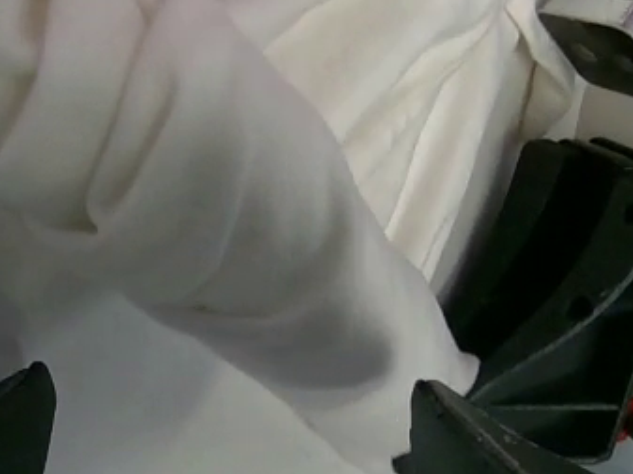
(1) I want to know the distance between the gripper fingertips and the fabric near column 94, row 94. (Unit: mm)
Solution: 67 mm
